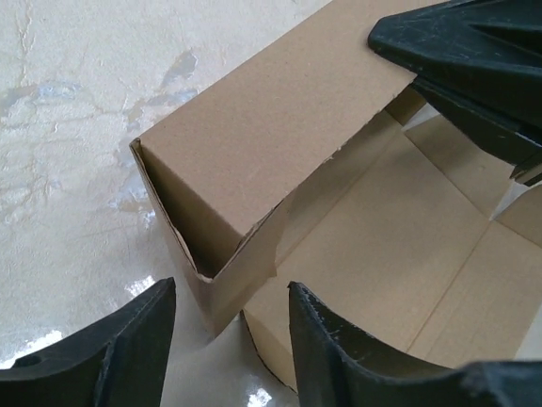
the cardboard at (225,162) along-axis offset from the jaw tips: 16 mm
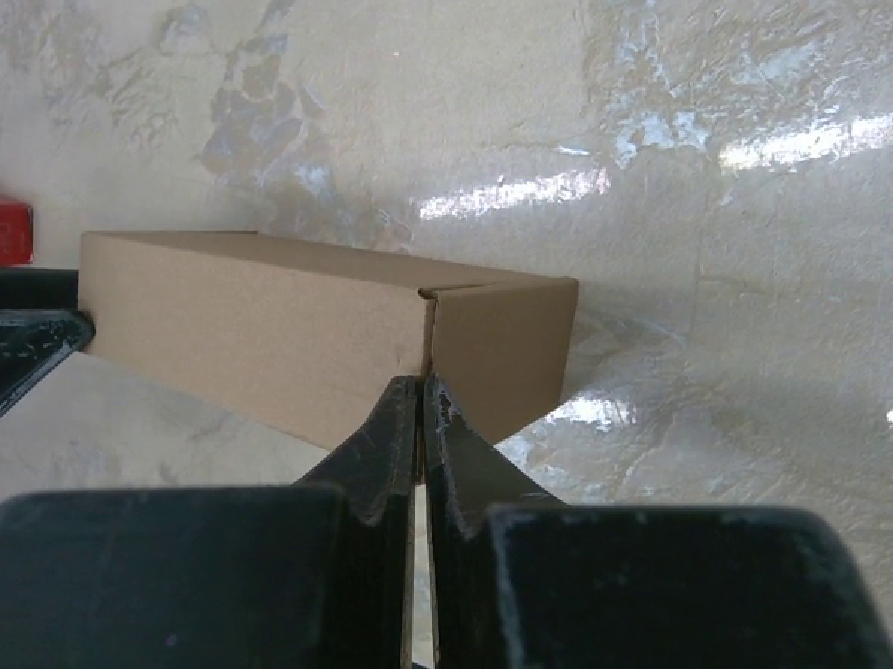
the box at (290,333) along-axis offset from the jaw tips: 23 mm
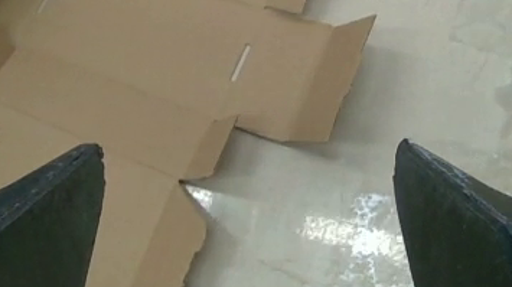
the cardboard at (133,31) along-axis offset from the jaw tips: 227 mm
